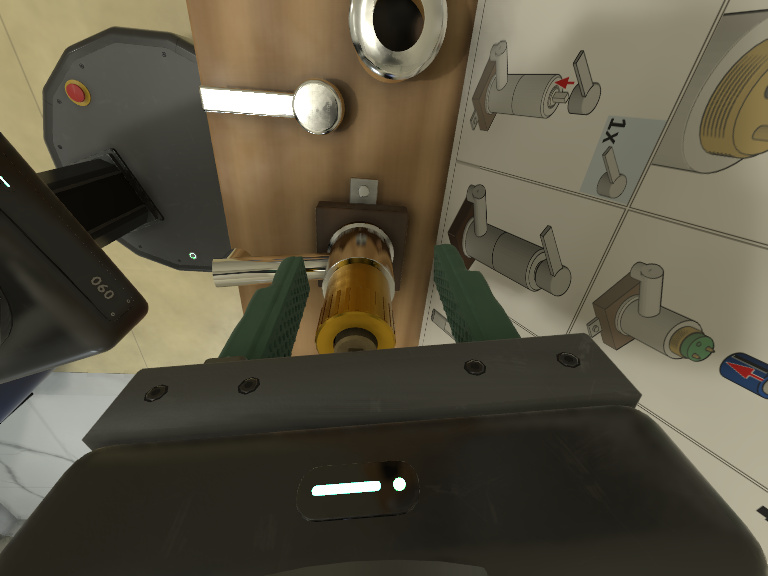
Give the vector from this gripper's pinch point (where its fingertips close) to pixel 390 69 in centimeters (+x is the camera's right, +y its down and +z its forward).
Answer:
(1.1, -11.5, 1.9)

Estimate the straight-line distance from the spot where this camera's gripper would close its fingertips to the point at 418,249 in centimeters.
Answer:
15.8

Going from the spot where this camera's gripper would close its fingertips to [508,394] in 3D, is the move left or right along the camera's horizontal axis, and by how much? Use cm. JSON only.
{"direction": "right", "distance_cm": 3.2}

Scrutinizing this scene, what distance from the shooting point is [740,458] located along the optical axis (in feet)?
0.500

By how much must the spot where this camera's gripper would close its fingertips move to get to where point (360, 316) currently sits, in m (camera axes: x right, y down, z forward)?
(-0.006, 0.026, 0.010)

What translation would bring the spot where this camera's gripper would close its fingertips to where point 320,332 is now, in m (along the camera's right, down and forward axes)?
(-0.028, 0.035, 0.015)

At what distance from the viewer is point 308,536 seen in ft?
0.148

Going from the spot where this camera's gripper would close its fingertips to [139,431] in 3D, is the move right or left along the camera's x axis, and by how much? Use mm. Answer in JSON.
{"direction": "left", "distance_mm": 41}

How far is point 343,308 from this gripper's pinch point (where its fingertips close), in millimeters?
30

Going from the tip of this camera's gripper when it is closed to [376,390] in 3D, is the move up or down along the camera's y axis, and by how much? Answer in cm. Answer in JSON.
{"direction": "down", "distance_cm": 3.2}

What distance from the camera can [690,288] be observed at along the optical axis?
0.154 metres

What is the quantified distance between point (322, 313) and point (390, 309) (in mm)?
41

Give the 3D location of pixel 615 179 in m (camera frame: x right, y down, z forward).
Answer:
(0.124, -0.058, 0.170)

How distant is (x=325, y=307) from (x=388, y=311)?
0.038 meters

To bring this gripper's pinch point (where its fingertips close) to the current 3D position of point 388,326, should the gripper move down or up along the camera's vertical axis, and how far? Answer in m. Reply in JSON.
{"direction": "down", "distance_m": 0.032}

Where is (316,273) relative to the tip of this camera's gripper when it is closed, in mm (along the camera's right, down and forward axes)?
(-46, -1, 89)

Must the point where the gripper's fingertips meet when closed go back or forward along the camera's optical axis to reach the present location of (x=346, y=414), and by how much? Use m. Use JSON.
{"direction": "back", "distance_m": 0.101}

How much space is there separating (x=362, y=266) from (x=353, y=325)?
55 millimetres

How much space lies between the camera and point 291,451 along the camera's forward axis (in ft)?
0.185

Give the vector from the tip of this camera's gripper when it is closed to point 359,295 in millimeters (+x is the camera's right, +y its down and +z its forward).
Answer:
(-7, 15, 23)
